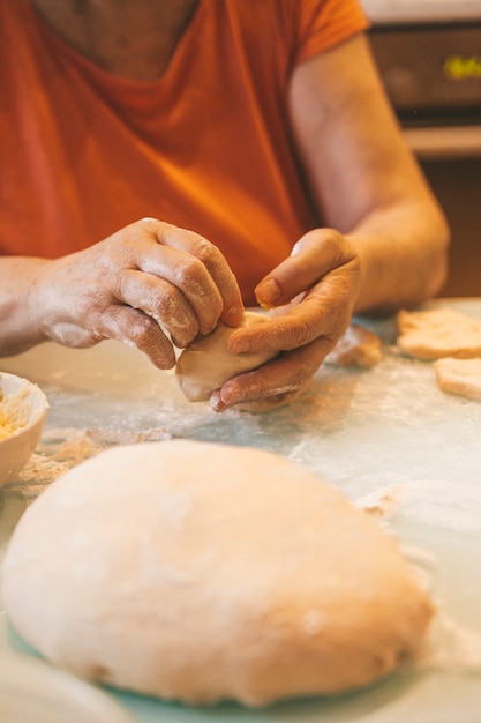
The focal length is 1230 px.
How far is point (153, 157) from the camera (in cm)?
105.3
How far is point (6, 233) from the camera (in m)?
1.037
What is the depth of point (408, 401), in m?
0.843
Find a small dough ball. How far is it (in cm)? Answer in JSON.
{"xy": [216, 360], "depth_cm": 79.1}
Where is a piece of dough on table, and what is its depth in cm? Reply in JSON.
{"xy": [357, 348], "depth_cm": 90.0}
